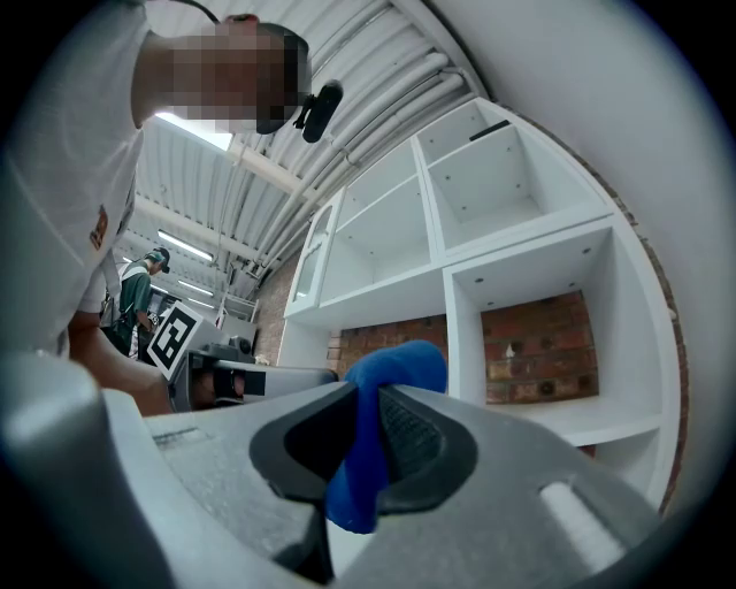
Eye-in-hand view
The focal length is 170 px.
Find the distance between the cloth at (396,366) and the camera. In meters, please.

0.110 meters

Camera distance of the spot at (352,136) (meters)?

1.004 meters

Does the camera see the spot at (512,404) at a greater distance than the spot at (273,297)? True or false?

false

